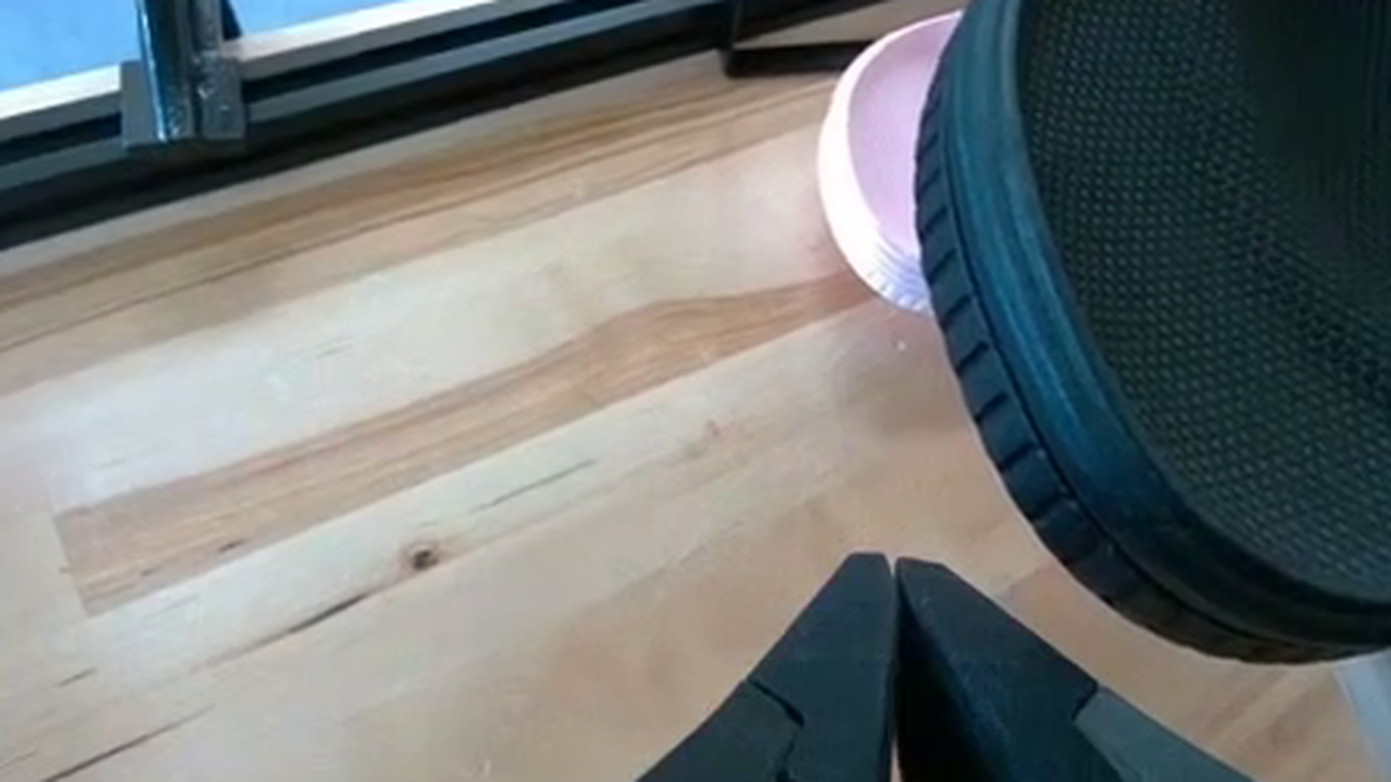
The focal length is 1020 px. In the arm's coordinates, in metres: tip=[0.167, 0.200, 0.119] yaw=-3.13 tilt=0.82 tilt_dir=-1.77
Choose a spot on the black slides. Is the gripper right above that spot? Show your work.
Black slides: pixel (1373, 236)
Where the gripper would land: (732, 768)
Error right in the picture ~ 0.042 m
Error up in the picture ~ 0.034 m
Picture right, in the arm's axes = (cos(yaw), sin(yaw)) = (cos(-3.13), sin(-3.13)) = (-1.000, -0.012)
Picture up, in the arm's axes = (-sin(yaw), cos(yaw)) = (0.012, -1.000)
Move = error right * picture right + error up * picture up = 0.042 * (-1.000, -0.012) + 0.034 * (0.012, -1.000) = (-0.042, -0.035) m
Target = tip + move = (0.167, 0.200) + (-0.042, -0.035) = (0.125, 0.165) m
Distance to move = sqrt((-0.042)**2 + (-0.035)**2) = 0.055 m
Lined up (within 0.02 m)? 0.055 >= 0.02, so no
